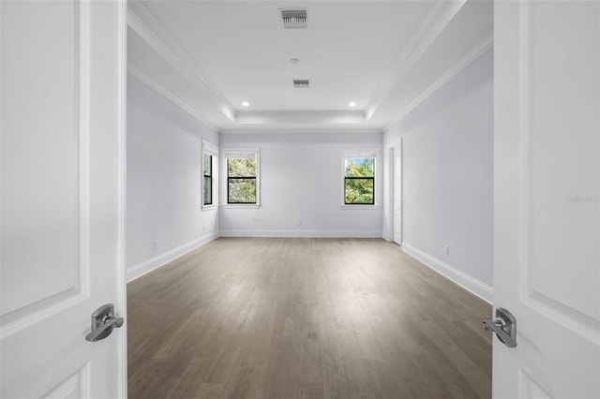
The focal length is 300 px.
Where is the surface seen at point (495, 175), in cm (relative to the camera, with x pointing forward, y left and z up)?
(84, -55, 7)

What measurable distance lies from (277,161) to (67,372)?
7.35m

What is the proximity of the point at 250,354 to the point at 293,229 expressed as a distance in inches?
225

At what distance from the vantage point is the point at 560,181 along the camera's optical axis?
61cm

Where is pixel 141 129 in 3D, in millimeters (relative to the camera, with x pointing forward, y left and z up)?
(4184, 2199, 967)

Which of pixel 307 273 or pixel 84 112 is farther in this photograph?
pixel 307 273

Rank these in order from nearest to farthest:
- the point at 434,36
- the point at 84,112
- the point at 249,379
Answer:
the point at 84,112
the point at 249,379
the point at 434,36

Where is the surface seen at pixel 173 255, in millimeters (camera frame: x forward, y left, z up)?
(5195, 2167, -959)

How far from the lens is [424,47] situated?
350 centimetres

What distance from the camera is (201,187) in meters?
6.55

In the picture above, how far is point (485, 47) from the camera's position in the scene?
3.22m

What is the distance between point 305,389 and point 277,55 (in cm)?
385

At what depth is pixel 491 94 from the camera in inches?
126

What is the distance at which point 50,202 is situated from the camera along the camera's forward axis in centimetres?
61

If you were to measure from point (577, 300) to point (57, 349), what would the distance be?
3.36ft

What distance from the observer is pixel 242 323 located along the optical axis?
267cm

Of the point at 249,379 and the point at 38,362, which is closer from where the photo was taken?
the point at 38,362

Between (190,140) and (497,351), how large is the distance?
19.9 ft

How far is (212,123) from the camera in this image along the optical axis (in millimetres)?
7035

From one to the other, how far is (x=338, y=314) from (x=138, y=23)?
3499mm

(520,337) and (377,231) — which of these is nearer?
(520,337)

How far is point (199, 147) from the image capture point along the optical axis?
21.3 ft

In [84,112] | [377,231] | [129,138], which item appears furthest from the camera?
[377,231]
